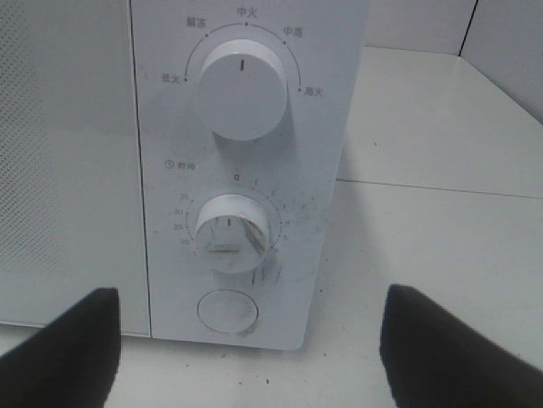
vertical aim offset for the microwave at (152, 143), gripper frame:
up: 0.022 metres
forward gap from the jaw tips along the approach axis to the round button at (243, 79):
0.080 metres
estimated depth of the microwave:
0.211 metres
